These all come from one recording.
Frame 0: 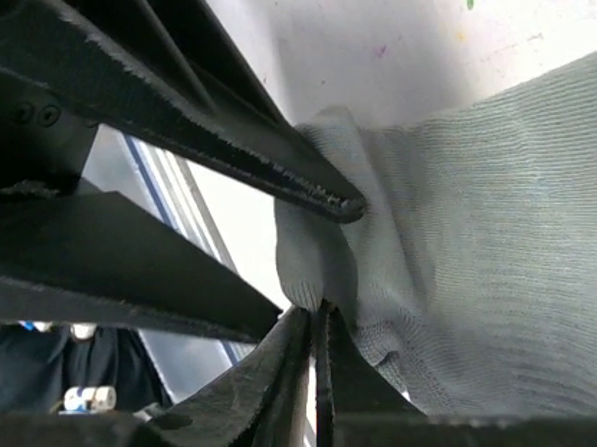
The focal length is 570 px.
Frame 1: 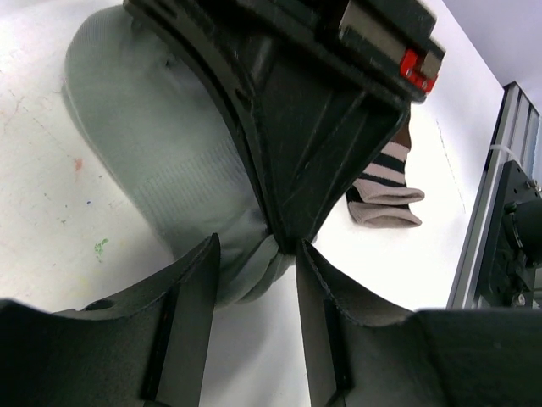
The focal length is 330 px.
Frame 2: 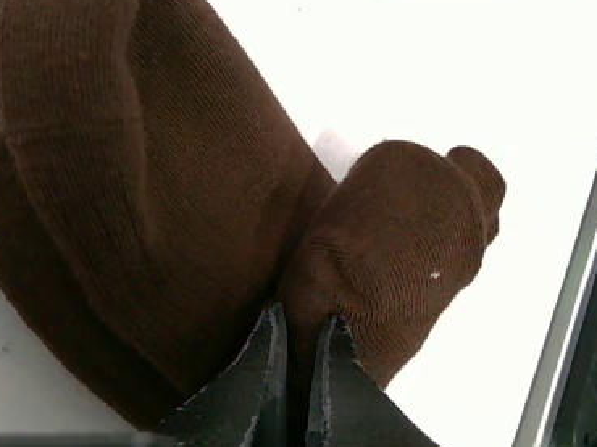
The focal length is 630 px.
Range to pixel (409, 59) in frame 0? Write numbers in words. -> Five inches.
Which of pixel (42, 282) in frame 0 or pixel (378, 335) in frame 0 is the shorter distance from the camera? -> Pixel (42, 282) in frame 0.
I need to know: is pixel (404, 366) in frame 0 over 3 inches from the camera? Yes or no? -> Yes.
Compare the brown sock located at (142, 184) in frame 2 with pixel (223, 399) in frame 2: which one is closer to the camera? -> Pixel (223, 399) in frame 2.
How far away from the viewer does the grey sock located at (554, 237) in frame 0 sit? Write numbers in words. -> Four inches.
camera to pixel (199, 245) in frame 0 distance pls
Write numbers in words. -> Thirteen inches.
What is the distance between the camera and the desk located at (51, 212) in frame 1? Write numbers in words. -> Six inches.
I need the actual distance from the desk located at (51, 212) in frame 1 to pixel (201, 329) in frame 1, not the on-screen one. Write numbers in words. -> Three inches.
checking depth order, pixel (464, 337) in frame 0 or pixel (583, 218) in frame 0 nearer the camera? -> Pixel (583, 218) in frame 0.
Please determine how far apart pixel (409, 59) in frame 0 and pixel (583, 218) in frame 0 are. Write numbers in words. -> Two inches.
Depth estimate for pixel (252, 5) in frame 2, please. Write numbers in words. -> Seven inches.
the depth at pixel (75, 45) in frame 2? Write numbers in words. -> Four inches.
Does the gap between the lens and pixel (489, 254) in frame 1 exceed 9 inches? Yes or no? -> Yes.
